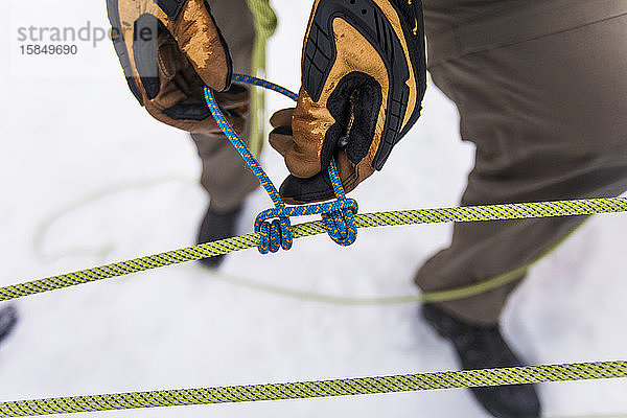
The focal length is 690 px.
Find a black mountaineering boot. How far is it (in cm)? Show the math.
Position in the image: (217, 232)
Edges: (204, 265), (225, 212)
Size in the image = √((225 − 204)² + (265 − 212)²) = 57 px
Actual size ≈ 13.0 cm
Distance = focal length × actual size / size in the image = 690 × 13.0 / 57 = 157.4 cm
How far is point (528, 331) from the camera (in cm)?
137.6
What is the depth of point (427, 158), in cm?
174.0
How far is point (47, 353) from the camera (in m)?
1.37
